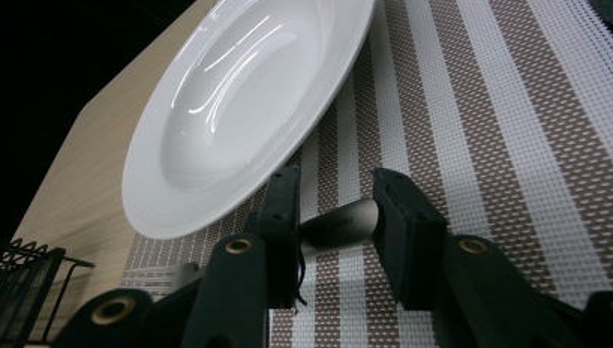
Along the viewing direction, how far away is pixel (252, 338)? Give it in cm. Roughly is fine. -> approximately 5 centimeters
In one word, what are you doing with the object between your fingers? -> Grasping
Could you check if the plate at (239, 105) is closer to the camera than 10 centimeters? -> no
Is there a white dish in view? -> Yes, there is a white dish in view.
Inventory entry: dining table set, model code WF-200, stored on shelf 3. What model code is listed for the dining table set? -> The listed model code is WF-200.
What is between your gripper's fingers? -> A smooth, rounded metallic object that looks like the end of a utensil handle is between them.
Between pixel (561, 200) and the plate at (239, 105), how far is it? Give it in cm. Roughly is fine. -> approximately 20 centimeters
